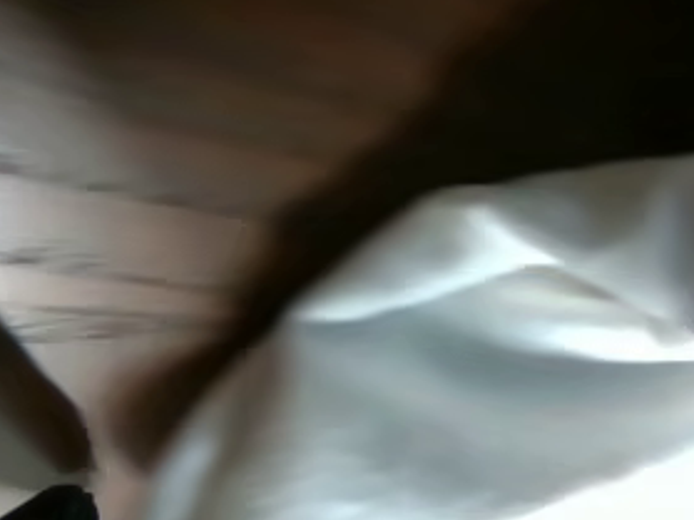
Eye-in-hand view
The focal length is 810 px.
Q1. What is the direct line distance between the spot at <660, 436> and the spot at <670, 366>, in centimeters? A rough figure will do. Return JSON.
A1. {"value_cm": 1}

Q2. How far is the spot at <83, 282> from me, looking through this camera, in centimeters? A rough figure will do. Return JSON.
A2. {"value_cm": 9}

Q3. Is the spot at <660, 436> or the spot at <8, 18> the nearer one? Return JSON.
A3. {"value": "spot at <8, 18>"}

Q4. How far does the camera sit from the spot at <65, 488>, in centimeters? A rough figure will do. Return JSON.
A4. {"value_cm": 9}

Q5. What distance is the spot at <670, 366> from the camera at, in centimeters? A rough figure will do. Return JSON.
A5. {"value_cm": 10}

